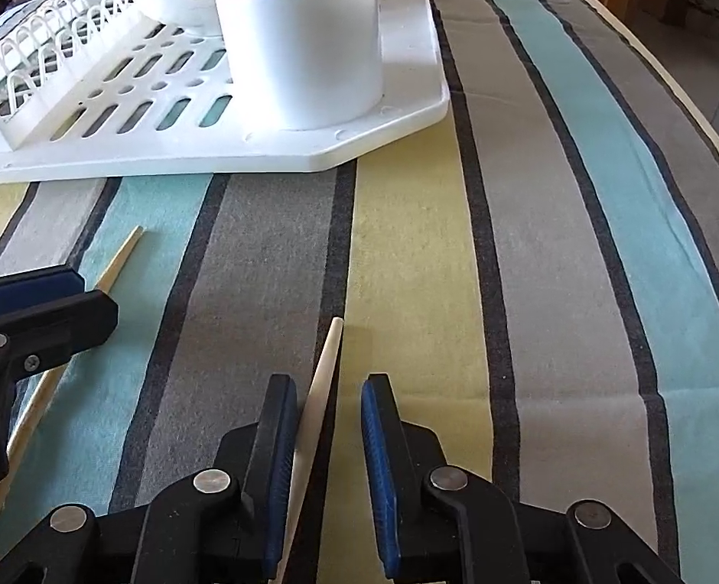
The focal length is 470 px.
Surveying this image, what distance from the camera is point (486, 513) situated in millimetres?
70

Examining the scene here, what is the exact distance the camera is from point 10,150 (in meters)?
0.20

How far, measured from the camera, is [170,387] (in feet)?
0.43

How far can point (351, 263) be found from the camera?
0.524 ft

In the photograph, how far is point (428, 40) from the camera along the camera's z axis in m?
0.23

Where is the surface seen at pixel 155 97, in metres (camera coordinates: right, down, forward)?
(-0.108, -0.104, 0.219)

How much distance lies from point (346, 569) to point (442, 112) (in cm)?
16.9

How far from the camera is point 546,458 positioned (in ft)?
0.39

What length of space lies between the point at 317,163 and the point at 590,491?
142mm

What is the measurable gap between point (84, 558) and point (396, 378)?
0.10 meters

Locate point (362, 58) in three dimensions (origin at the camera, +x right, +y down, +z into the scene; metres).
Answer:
(0.003, -0.092, 0.171)

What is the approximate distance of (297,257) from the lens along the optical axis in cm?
16.1

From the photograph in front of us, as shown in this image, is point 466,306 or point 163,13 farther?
point 163,13

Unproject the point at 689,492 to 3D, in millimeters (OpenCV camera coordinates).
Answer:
(102, 62, 108)

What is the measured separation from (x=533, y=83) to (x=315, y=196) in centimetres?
15.2

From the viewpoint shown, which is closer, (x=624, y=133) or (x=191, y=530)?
(x=191, y=530)

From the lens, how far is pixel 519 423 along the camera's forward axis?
0.412 ft

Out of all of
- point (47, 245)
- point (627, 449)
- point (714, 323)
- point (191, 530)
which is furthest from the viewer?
point (47, 245)

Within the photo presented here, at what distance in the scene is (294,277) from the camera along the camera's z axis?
156mm

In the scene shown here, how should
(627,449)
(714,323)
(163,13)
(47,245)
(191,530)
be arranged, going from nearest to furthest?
(191,530) → (627,449) → (714,323) → (47,245) → (163,13)

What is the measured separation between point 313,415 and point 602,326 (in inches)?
3.88

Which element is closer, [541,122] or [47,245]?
[47,245]

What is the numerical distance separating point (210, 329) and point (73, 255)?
0.239 ft
